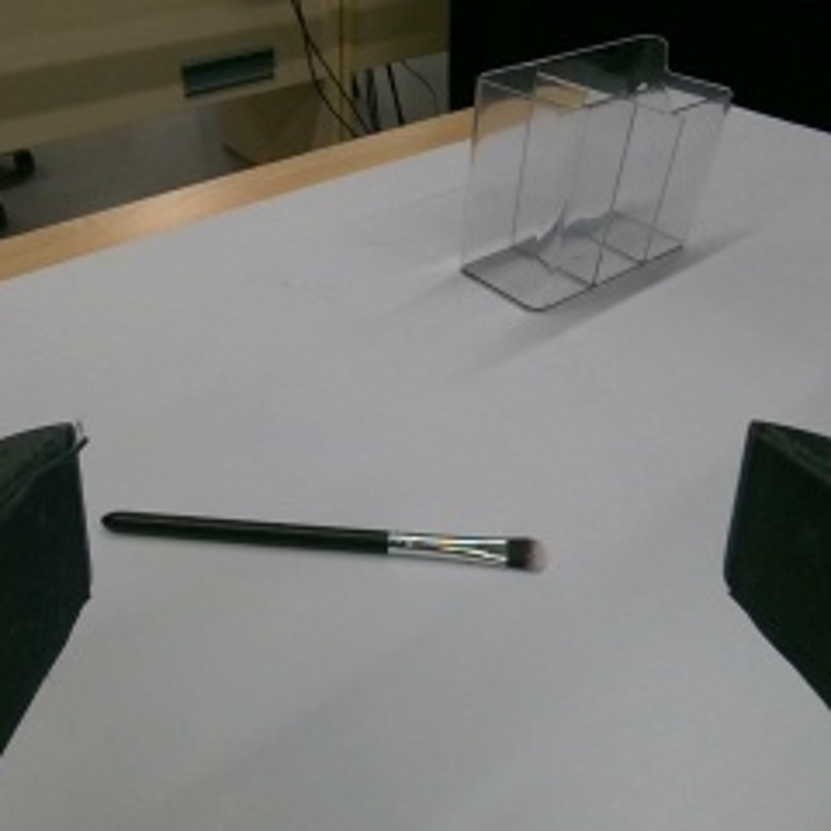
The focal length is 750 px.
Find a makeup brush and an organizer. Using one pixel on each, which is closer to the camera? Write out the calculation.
Makeup brush: pixel (503, 552), depth ≈ 25.6 cm
Organizer: pixel (597, 129), depth ≈ 32.3 cm
Comparison: 25.6 < 32.3
Answer: makeup brush
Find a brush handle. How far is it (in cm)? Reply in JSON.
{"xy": [178, 528], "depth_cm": 26.8}
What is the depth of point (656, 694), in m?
0.217
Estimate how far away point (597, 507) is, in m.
0.274
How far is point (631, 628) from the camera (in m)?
0.234
